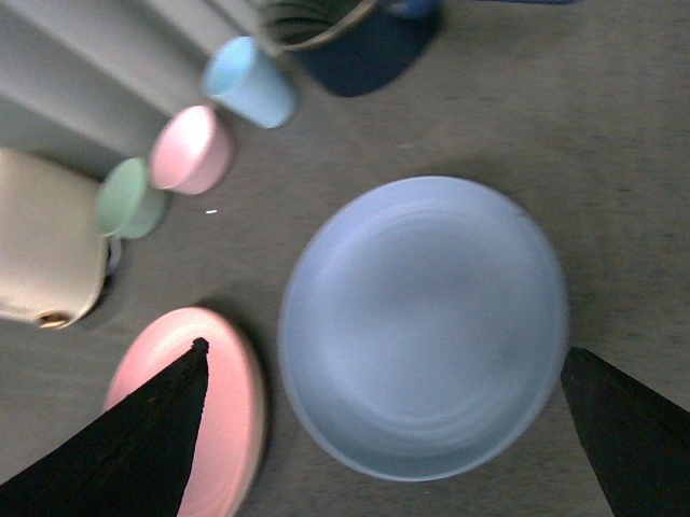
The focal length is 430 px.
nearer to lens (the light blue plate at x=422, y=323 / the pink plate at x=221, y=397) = light blue plate
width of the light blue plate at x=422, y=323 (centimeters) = 21.9
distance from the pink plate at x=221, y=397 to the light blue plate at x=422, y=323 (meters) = 0.211
